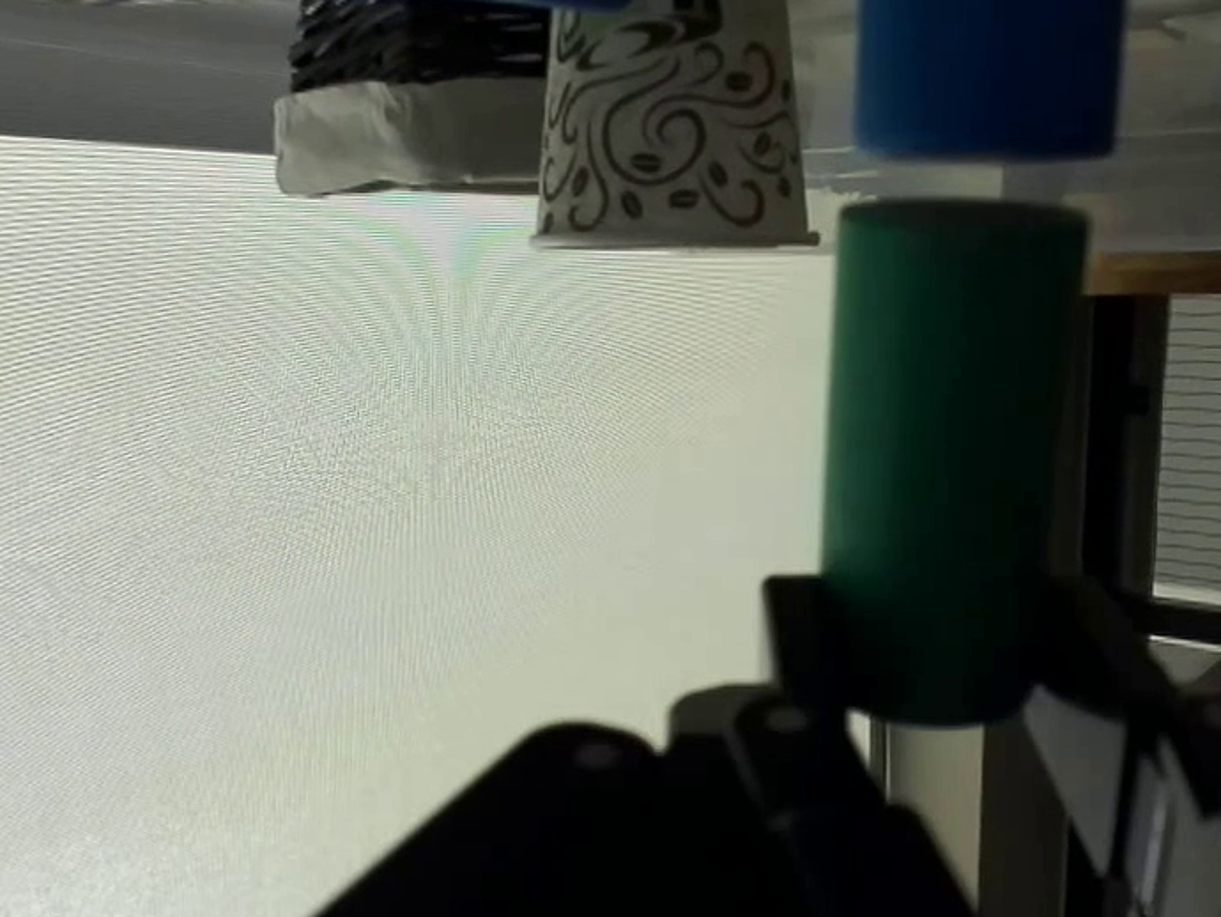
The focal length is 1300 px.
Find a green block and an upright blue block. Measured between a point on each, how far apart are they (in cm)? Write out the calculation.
Green block: at (954, 448), depth ≈ 14.3 cm
Upright blue block: at (997, 25), depth ≈ 13.3 cm
Difference across the image ≈ 4.3 cm
Depth difference = 14.3 - 13.3 = 1.0 cm
Straight-line distance = sqrt(difference across the image^2 + depth difference^2) = sqrt(4.3^2 + 1.0^2) = 4.4 cm
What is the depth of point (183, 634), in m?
0.710
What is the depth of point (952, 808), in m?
1.304
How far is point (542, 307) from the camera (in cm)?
87.0
